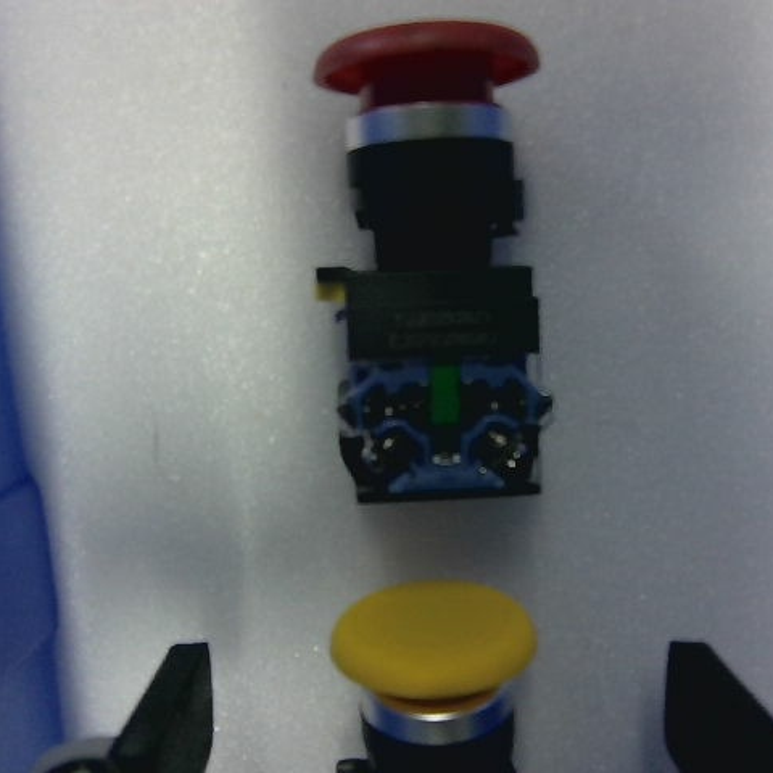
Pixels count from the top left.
If a box is put right beside the white foam on its right-hand side in the picture, is it horizontally closer to the red-capped button @ [421, 60] than the white foam is?
1) yes
2) no
Answer: 1)
A scanner reads this picture one horizontal line at a time, beginning with the bottom line. Which of the yellow-capped button @ [417, 640] or the white foam does it reach first?
1) the white foam
2) the yellow-capped button
Answer: 2)
Slicing the image top to bottom at a point between the red-capped button @ [421, 60] and the white foam, would the red-capped button @ [421, 60] be in the right or left half?
1) right
2) left
Answer: 1)
